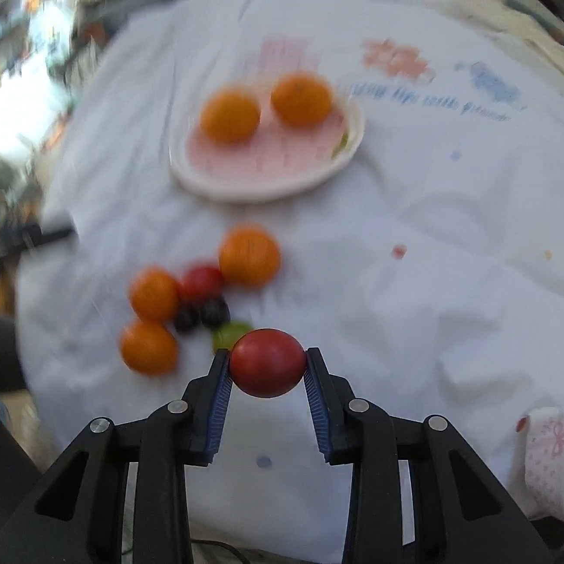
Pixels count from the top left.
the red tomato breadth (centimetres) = 3
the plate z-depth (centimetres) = 20
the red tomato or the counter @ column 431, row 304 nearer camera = red tomato
